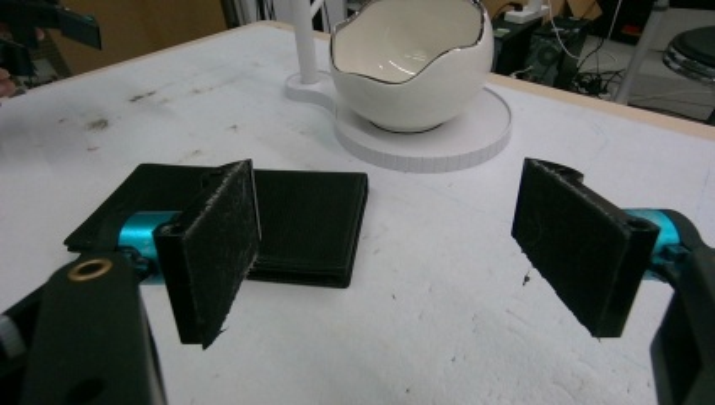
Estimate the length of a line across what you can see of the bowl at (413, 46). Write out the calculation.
True span ≈ 12.6 cm
Edge pixels: (331, 65), (491, 65)
Span in the image = 491 − 331 = 160 px
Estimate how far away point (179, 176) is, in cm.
28.0
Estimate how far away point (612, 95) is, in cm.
165.2
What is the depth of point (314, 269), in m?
0.208
